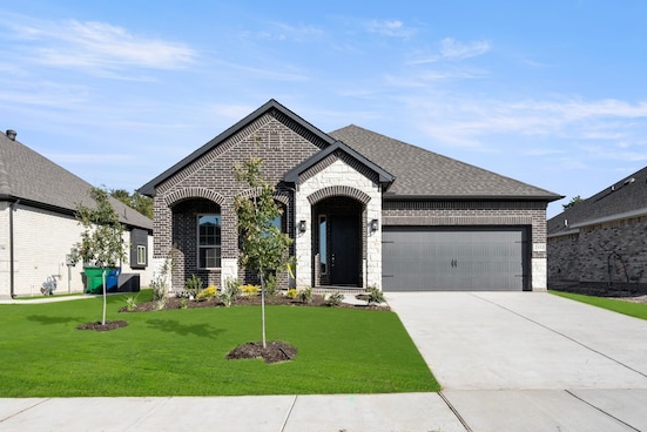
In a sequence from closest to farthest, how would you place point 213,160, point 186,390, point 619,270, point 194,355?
point 186,390, point 194,355, point 213,160, point 619,270

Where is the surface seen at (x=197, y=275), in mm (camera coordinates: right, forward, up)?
(-4803, 18880, -2271)

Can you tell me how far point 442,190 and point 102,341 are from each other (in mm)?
13159

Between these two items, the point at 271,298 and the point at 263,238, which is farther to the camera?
the point at 271,298

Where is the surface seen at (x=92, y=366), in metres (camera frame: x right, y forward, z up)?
(-3.79, 8.16, -2.47)

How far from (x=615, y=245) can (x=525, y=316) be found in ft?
53.1

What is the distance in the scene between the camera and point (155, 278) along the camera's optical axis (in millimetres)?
17553

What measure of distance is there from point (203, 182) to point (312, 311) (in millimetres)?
7210

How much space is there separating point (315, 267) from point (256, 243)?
1051cm

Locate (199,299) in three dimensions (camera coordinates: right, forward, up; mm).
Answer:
(-4132, 16397, -2793)

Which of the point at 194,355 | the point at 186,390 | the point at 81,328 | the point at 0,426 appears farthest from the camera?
the point at 81,328

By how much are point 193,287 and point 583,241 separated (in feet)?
78.9

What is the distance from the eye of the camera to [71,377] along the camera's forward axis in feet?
25.0

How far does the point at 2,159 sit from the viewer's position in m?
21.3

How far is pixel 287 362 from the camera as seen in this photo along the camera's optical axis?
27.4 ft

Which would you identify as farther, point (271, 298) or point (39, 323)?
point (271, 298)

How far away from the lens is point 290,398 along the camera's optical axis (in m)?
6.55

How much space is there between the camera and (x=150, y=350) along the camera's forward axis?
925 centimetres

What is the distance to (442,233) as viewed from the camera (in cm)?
1905

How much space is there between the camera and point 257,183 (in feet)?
31.0

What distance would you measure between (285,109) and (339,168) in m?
3.16

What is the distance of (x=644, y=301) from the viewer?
19.5m

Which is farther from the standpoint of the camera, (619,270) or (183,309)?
(619,270)
